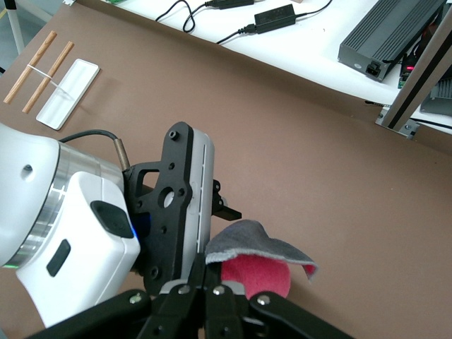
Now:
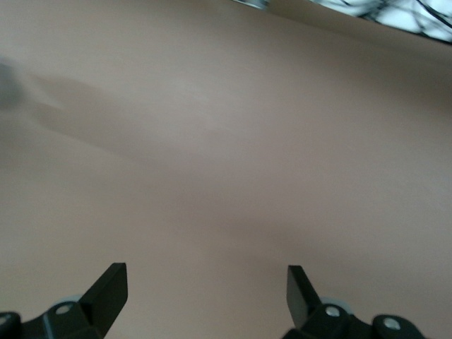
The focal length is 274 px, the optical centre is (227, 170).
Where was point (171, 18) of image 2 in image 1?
[322, 130]
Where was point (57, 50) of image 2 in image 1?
[212, 137]
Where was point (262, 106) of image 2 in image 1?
[407, 229]
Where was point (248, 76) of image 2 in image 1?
[393, 196]
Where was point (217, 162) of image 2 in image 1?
[350, 276]
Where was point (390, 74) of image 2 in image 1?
out of view
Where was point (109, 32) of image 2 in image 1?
[262, 131]
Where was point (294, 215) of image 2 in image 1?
out of view
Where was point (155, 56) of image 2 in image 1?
[301, 159]
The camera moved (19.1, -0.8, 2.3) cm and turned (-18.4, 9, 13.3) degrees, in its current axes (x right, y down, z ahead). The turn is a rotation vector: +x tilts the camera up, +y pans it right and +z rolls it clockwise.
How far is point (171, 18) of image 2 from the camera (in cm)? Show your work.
In image 1: (322, 130)
Lens distortion: small
Corrected for the turn = (322, 130) rotated by (18.4, -9, -13.3) degrees = (261, 18)
Parallax in x = 261 − 171 = 90 px
Pixels from centre = 261 − 227 = 34 px
Depth = (focal length × move right − pixels from centre × move ahead) / parallax = (274 × 19.1 − 34 × 2.3) / 90 = (5233.4 − 78.2) / 90 = 5155.2 / 90 = 57.3 cm
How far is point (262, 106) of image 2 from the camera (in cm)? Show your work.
In image 1: (407, 229)
Lens distortion: small
Corrected for the turn = (407, 229) rotated by (18.4, -9, -13.3) degrees = (350, 105)
Parallax in x = 350 − 262 = 88 px
Pixels from centre = 350 − 227 = 123 px
Depth = (focal length × move right − pixels from centre × move ahead) / parallax = (274 × 19.1 − 123 × 2.3) / 88 = (5233.4 − 282.9) / 88 = 4950.5 / 88 = 56.3 cm
